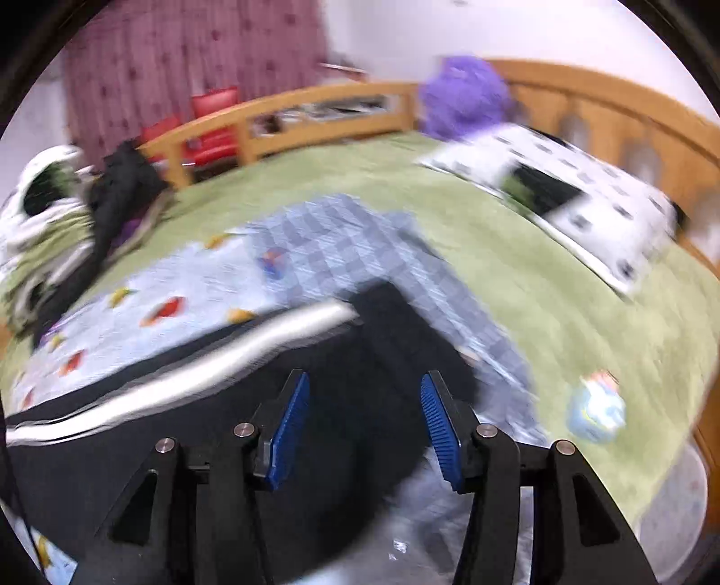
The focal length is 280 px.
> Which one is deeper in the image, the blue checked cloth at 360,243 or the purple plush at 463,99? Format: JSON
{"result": "purple plush"}
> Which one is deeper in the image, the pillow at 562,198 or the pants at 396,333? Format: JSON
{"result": "pillow"}
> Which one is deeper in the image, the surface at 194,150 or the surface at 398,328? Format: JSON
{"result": "surface at 194,150"}
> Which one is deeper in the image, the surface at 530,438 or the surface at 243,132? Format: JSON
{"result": "surface at 243,132"}
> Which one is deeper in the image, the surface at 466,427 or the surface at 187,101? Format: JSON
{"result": "surface at 187,101"}
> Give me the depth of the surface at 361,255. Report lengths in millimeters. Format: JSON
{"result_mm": 348}
